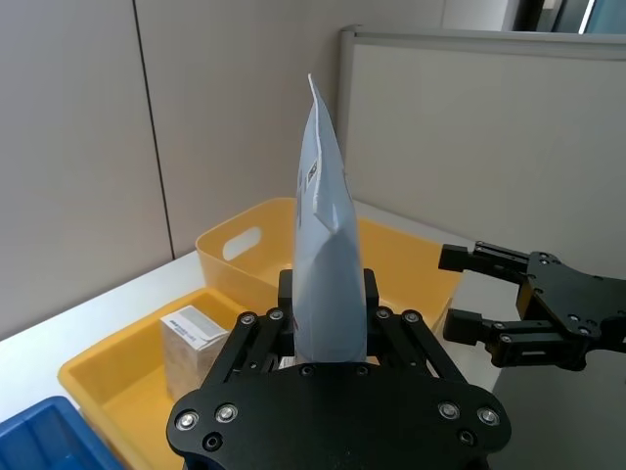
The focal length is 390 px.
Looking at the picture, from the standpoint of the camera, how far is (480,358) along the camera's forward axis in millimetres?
486

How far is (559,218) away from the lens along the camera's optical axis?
612 mm

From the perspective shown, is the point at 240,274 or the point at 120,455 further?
the point at 240,274

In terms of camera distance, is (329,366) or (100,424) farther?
(100,424)

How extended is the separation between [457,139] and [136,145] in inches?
19.94

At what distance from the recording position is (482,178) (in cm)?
66.0

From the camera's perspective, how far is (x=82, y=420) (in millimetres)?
306

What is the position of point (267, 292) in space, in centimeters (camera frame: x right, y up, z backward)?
(-4.7, -6.0, -41.2)

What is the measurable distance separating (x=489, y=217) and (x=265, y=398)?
0.66 meters

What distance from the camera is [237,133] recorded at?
0.61 m

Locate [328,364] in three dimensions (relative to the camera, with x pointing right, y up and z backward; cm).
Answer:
(0.5, -4.2, -12.6)

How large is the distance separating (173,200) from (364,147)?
0.39 meters

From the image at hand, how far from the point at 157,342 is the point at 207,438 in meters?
0.35

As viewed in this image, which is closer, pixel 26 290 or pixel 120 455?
pixel 120 455

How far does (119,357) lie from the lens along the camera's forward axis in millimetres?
386

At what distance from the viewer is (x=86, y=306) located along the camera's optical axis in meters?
0.51

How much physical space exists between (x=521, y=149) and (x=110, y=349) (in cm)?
63.2

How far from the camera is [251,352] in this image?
14.0 centimetres

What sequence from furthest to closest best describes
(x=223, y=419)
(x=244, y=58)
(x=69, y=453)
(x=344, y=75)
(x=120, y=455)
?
1. (x=344, y=75)
2. (x=244, y=58)
3. (x=69, y=453)
4. (x=120, y=455)
5. (x=223, y=419)

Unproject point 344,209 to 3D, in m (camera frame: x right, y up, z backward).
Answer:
(0.011, 0.009, -0.125)

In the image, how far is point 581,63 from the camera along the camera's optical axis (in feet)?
1.73

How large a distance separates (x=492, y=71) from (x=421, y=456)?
63.8 centimetres

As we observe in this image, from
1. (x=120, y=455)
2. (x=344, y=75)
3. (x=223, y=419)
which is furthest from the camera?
(x=344, y=75)
